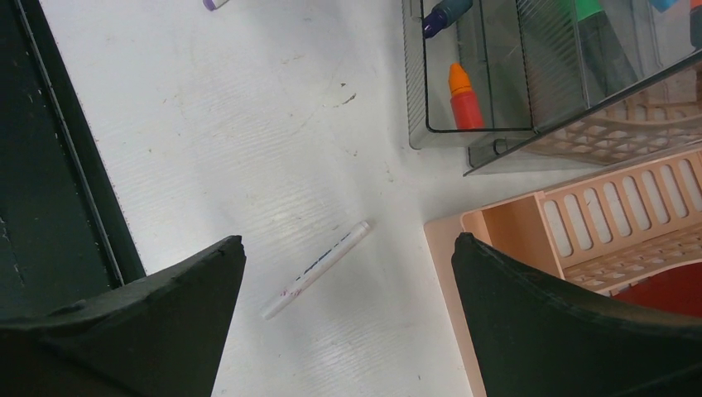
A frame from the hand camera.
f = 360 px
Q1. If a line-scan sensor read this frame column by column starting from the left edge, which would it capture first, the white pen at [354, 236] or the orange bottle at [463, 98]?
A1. The white pen.

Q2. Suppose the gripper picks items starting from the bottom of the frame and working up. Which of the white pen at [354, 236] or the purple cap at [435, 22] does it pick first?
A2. The white pen.

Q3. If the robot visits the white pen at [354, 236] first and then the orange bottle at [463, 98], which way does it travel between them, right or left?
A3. Right.

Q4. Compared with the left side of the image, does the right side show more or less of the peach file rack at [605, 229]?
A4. More.

